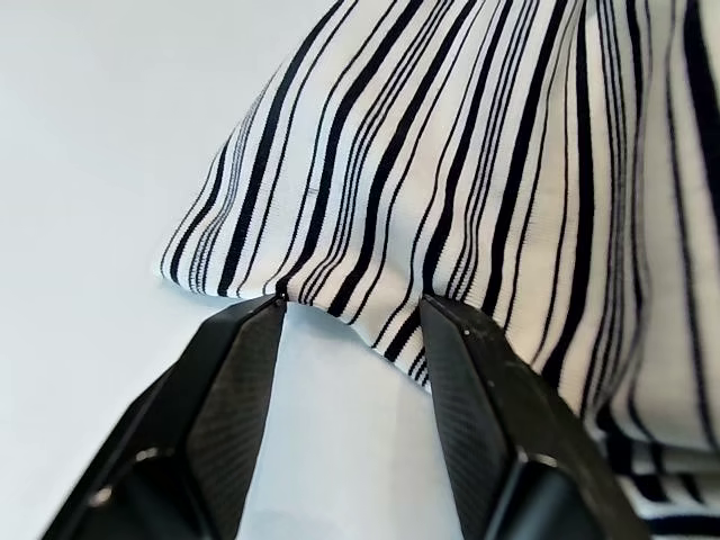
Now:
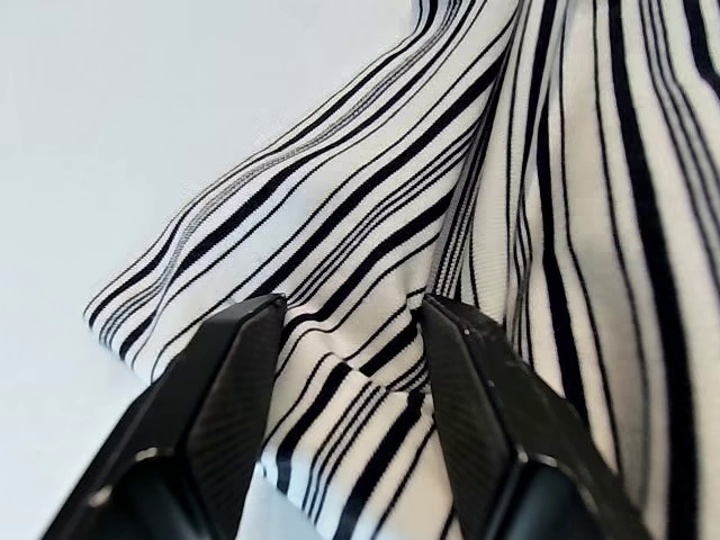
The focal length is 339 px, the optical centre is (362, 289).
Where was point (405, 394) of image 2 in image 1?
moved
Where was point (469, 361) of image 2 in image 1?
on the gripper
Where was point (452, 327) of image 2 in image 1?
on the gripper
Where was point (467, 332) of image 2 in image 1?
on the gripper
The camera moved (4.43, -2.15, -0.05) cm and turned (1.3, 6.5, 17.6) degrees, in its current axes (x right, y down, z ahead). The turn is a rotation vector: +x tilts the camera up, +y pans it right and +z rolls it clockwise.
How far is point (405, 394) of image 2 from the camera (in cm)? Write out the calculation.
Same point in image 1: it moved, so can't triangulate
Depth by eye ≈ 8.9 cm
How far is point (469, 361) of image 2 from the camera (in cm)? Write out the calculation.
Same point in image 1: it moves with the camera, so can't triangulate
Depth by eye ≈ 6.4 cm
